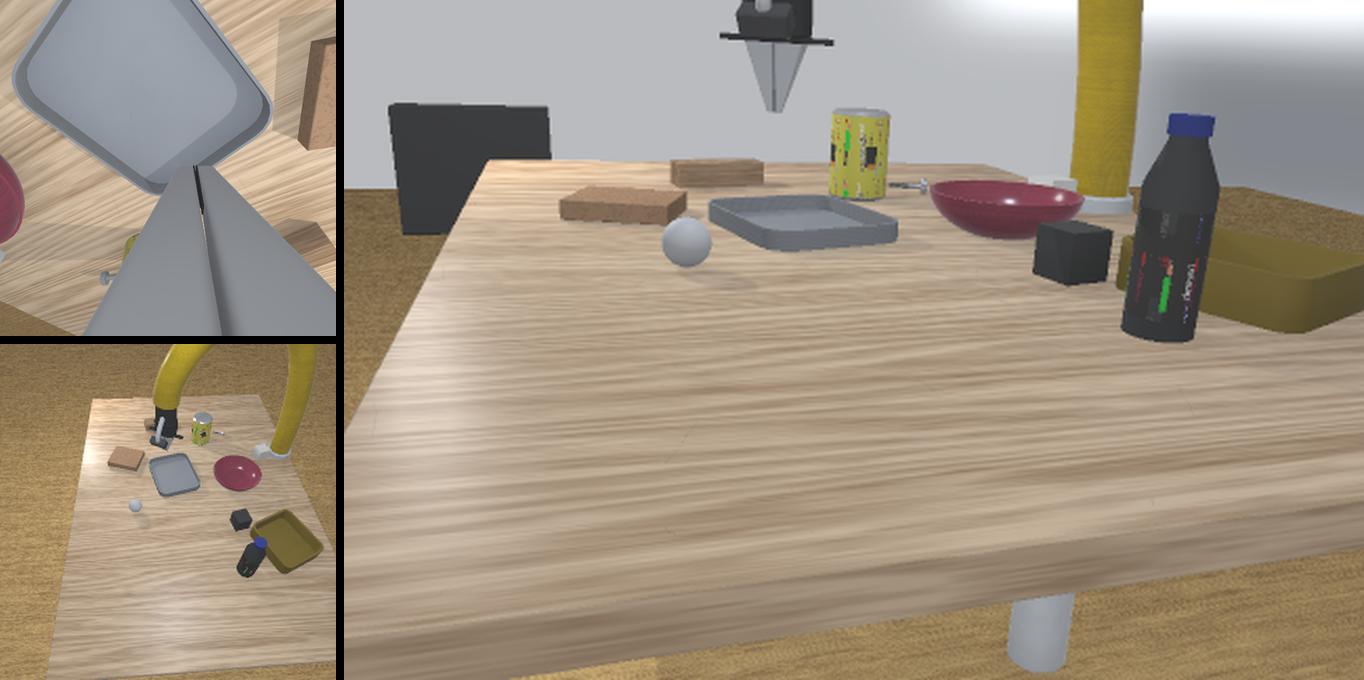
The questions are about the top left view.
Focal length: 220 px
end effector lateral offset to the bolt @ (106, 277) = 11.0 centimeters to the left.
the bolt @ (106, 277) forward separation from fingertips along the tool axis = 10.9 centimeters.
